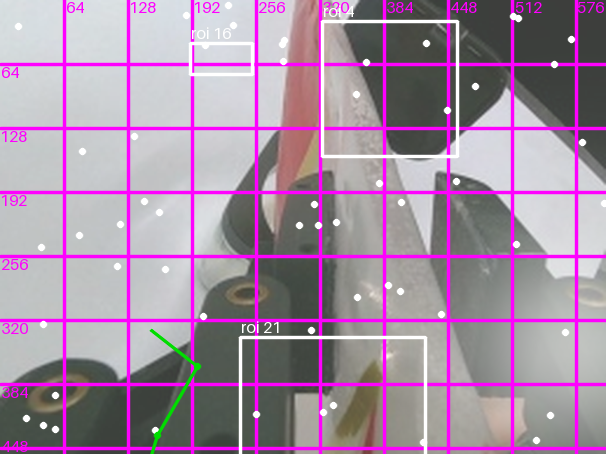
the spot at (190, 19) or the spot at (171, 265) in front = the spot at (171, 265)
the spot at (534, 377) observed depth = 77 millimetres
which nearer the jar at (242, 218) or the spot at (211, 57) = the jar at (242, 218)
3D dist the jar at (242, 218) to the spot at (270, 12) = 221 millimetres
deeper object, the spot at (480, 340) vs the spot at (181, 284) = the spot at (181, 284)
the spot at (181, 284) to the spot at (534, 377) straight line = 232 millimetres
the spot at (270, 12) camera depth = 379 millimetres
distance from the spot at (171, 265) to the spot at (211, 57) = 150 millimetres
